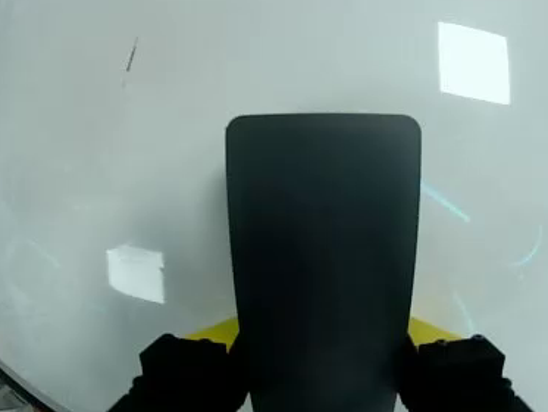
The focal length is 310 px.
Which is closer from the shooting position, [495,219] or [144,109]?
[495,219]

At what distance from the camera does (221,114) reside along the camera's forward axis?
0.368 feet

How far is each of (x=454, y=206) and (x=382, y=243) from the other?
46mm

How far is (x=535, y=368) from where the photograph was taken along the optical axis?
0.096 metres

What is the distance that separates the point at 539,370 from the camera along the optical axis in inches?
3.77

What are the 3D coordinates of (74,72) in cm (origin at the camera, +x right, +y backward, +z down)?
(-10.6, -12.5, -6.7)

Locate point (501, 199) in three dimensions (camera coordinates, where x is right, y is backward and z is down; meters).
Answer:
(0.086, -0.095, -0.002)

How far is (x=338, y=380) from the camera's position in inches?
3.30

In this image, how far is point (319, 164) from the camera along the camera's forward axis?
0.243 feet

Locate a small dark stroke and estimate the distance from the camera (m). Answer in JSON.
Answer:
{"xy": [132, 56], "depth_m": 0.118}

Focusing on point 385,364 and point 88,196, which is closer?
point 385,364

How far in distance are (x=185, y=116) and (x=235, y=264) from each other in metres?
0.065

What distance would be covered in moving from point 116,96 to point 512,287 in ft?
0.623

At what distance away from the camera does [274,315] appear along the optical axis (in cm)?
8.3

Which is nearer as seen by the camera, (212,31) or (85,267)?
(212,31)

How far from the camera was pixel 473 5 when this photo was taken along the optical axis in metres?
0.087

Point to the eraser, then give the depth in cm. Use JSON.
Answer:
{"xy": [322, 231], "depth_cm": 7.7}

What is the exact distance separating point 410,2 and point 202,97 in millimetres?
91

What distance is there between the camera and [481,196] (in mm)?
96
